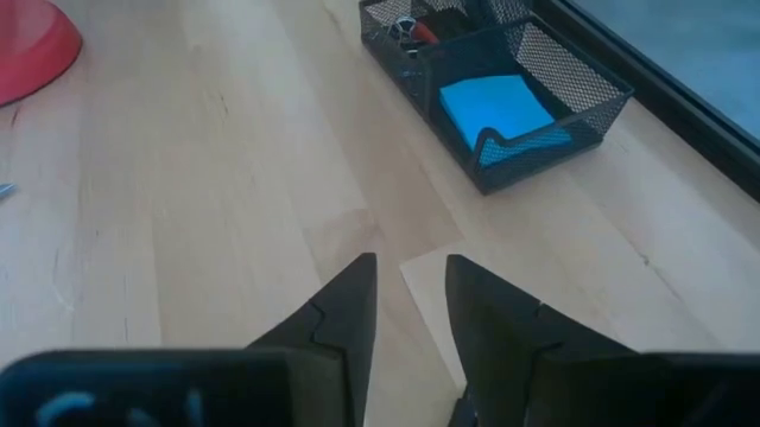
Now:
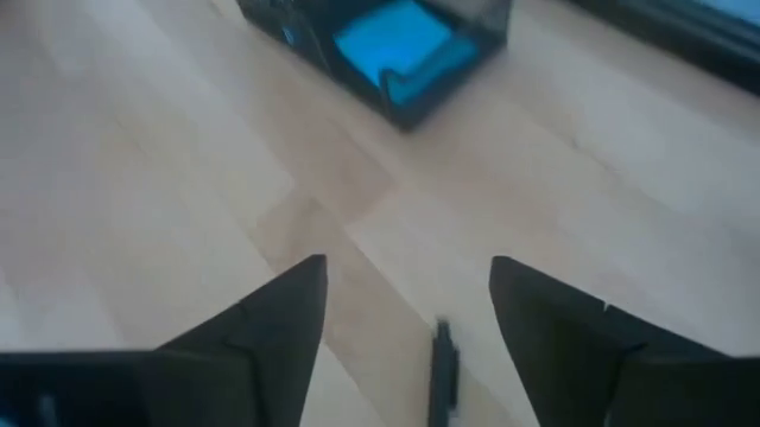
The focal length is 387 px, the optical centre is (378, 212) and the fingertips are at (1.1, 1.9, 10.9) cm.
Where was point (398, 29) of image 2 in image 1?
[502, 99]
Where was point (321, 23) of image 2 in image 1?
[436, 71]
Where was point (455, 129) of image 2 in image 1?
[529, 206]
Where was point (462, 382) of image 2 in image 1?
out of view
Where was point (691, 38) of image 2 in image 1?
out of view
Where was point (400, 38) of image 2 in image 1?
[502, 108]
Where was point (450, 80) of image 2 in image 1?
[539, 160]
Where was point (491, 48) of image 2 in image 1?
[585, 145]
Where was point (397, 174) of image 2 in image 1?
[463, 228]
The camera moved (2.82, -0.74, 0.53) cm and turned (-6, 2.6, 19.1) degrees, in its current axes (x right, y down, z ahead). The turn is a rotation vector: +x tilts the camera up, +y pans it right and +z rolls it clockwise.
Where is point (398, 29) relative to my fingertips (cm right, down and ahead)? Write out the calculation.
Same point in image 1: (502, 99)
Lens distortion: small
Corrected for the turn = (502, 99) rotated by (6, -2.6, -19.1) degrees = (436, 23)
Parallax in x = 436 - 398 = 38 px
Pixels from centre = 436 - 378 = 58 px
Depth = (focal length * move right - pixels from centre * move ahead) / parallax = (387 * 2.82 - 58 * 0.53) / 38 = (1091.34 - 30.74) / 38 = 1060.6 / 38 = 27.9 cm
Right of the camera = (x - centre x) * depth / focal length = (398 - 378) * 27.9 / 387 = 1.4 cm
Down from the camera = (y - centre y) * depth / focal length = (29 - 212) * 27.9 / 387 = -13.2 cm
From the fingertips = (right, down, depth) - fingertips = (1.4, -13.2, 27.9) - (1.1, 1.9, 10.9) = (0.3, -15.1, 17.0) cm
Between the fingers? no
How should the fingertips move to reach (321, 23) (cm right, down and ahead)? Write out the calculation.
Same point in image 1: (436, 71)
Lens distortion: small
Corrected for the turn = (436, 71) rotated by (6, -2.6, -19.1) degrees = (363, 15)
Parallax in x = 363 - 321 = 42 px
Pixels from centre = 363 - 378 = -15 px
Depth = (focal length * move right - pixels from centre * move ahead) / parallax = (387 * 2.82 - (-15) * 0.53) / 42 = (1091.34 - (-7.95)) / 42 = 1099.29 / 42 = 26.2 cm
Right of the camera = (x - centre x) * depth / focal length = (321 - 378) * 26.2 / 387 = -3.9 cm
Down from the camera = (y - centre y) * depth / focal length = (23 - 212) * 26.2 / 387 = -12.8 cm
From the fingertips = (right, down, depth) - fingertips = (-3.9, -12.8, 26.2) - (1.1, 1.9, 10.9) = (-5.0, -14.7, 15.3) cm
Between the fingers? no
